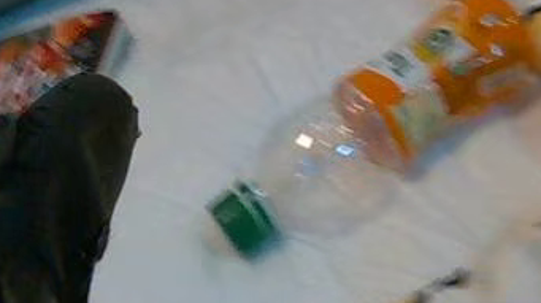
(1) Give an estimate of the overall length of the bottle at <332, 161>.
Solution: around 17.1 centimeters
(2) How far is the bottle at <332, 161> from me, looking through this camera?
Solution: around 33.1 centimeters
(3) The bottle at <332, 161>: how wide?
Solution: around 5.3 centimeters
